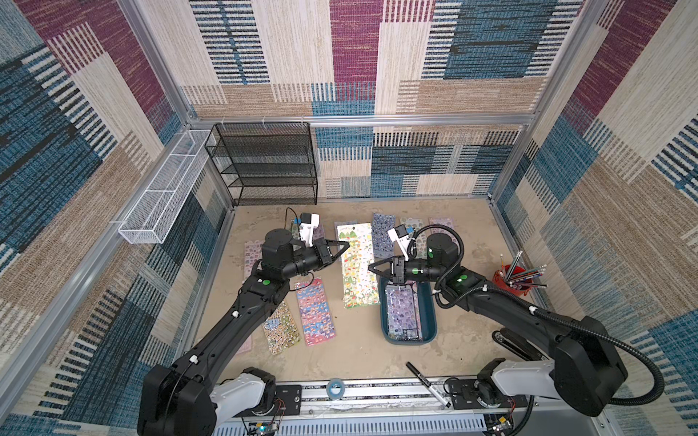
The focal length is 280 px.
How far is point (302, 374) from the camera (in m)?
0.790
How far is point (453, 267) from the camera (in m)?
0.616
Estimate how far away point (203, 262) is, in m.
1.055
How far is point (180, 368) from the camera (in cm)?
41.9
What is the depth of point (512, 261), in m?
0.877
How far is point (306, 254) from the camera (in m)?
0.656
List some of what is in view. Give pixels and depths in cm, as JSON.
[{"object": "blue tape roll", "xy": [333, 395], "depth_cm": 75.3}, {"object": "black wire mesh shelf", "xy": [259, 162], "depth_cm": 112.0}, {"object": "red pencil cup", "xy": [521, 279], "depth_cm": 87.0}]
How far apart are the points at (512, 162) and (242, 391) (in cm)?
118.3
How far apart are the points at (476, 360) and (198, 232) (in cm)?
102.8
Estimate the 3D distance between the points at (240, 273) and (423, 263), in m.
0.672
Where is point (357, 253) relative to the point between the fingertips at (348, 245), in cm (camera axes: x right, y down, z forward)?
2.2, 2.5, 1.4
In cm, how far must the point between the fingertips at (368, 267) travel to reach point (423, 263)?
14.7
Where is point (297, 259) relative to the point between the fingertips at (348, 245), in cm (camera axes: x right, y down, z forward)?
-11.8, 2.7, -8.7
